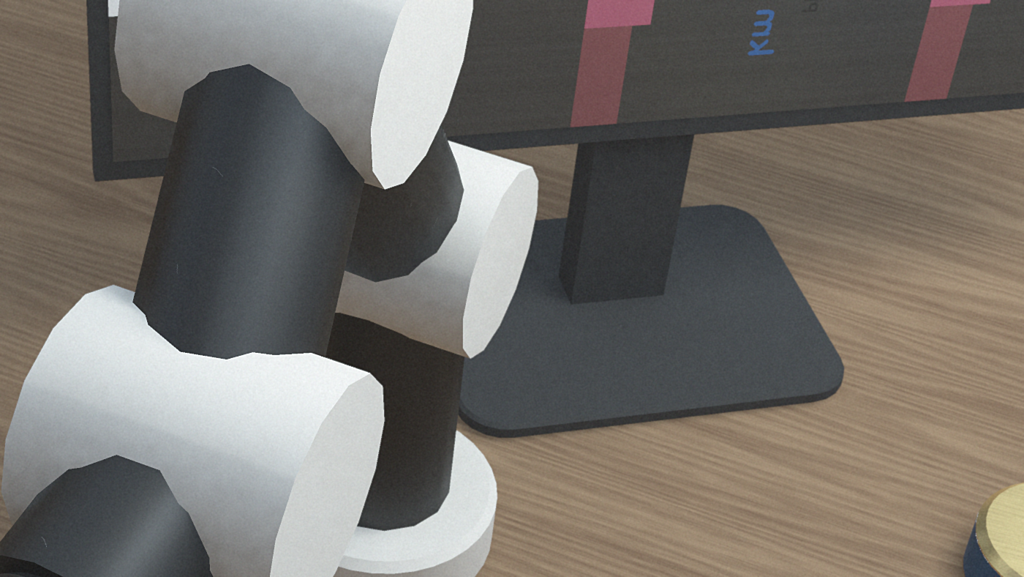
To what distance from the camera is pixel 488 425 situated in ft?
3.42

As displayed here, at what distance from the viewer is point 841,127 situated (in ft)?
4.28

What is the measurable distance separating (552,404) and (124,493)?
0.47 m

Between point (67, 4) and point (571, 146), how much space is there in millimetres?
351

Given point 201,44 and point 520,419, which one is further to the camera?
point 520,419

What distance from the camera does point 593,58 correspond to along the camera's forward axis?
1004 mm

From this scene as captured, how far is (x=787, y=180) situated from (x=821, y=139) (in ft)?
0.18

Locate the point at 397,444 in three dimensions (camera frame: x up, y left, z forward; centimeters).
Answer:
(-7.0, 5.2, 90.6)

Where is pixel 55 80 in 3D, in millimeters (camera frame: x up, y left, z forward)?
(130, 285, 1257)

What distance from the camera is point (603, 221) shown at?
3.573 ft

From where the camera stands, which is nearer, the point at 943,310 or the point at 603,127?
the point at 603,127

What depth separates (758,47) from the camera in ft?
3.37

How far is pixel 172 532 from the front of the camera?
0.60m

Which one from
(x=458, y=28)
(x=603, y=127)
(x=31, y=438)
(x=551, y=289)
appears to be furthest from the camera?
(x=551, y=289)

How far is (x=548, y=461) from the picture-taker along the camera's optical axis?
103.7cm

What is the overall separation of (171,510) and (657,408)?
0.49 m

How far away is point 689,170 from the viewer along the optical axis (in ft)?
4.11
